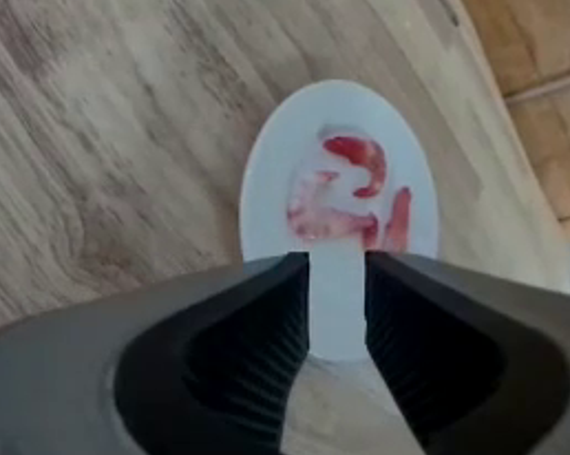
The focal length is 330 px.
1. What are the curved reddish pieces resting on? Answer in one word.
Plate
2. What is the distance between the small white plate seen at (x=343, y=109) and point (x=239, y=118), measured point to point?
~2.5 inches
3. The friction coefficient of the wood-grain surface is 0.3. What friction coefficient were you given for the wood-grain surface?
0.3
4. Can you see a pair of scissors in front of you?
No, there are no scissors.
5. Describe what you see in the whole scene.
A pale oval plate holding several curved red and pink pieces sits on a surface with a wood-grain look. Your two dark gripper fingers reach in from the bottom of the view, covering part of the plate. Brownish tiles show in the upper right corner.
